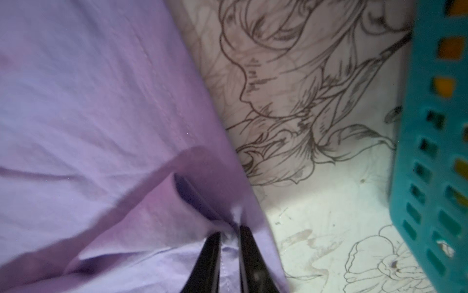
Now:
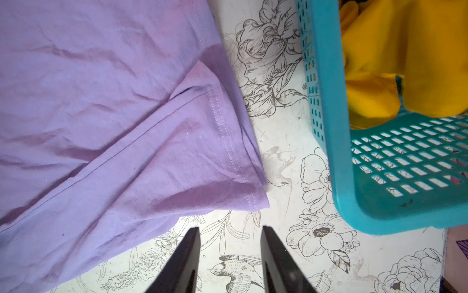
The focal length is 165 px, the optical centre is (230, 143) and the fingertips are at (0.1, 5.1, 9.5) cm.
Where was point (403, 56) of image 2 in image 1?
out of view
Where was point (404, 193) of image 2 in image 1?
out of view
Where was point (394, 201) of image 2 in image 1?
out of view
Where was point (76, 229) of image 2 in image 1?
out of view
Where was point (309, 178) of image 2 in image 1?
[360, 266]
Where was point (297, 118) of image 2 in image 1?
[358, 182]
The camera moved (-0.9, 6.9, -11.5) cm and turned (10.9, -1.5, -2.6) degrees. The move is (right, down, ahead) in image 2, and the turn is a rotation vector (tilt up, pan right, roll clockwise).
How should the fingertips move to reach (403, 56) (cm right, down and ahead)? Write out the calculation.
Same point in image 1: out of view, so can't triangulate
Depth ~ 11.5 cm
Right of the camera ~ 12.2 cm
Down from the camera ~ -5.7 cm
Offset = (right, down, depth) - fingertips = (12.2, -5.7, 11.5) - (0.1, 5.1, 9.5) = (12.1, -10.8, 2.0) cm
Between the fingers? no
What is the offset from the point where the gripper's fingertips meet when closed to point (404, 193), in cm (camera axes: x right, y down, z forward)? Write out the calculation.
Same point in image 1: out of view, so can't triangulate
Depth ~ 12.2 cm
Right of the camera ~ 13.0 cm
Down from the camera ~ 3.4 cm
Offset = (right, down, depth) - fingertips = (13.0, 3.4, 12.2) - (0.1, 5.1, 9.5) = (12.9, -1.7, 2.7) cm
Between the fingers? no
